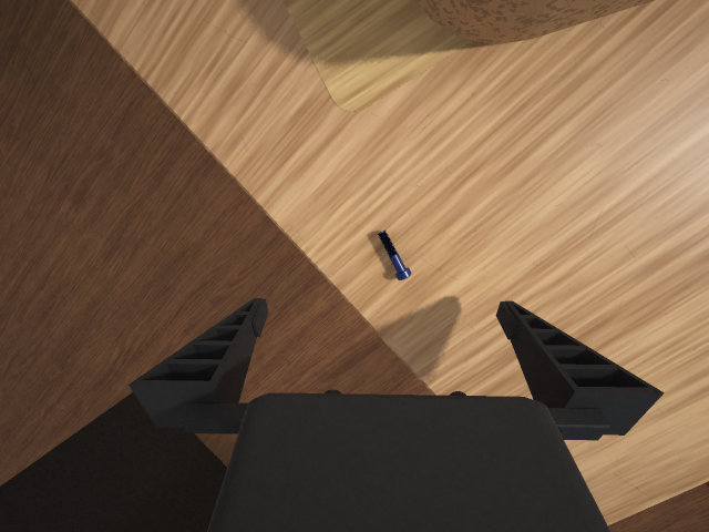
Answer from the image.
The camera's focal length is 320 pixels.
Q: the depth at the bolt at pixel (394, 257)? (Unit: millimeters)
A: About 155 mm from the camera.
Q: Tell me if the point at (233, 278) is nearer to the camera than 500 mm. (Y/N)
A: N
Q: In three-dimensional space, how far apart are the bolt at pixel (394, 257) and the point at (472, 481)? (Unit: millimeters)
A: I'd say 102 mm.
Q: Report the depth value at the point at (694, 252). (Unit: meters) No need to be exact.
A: That's 0.14 m.
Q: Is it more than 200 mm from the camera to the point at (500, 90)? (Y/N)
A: N
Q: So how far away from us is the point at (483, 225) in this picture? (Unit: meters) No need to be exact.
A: The depth is 0.15 m.
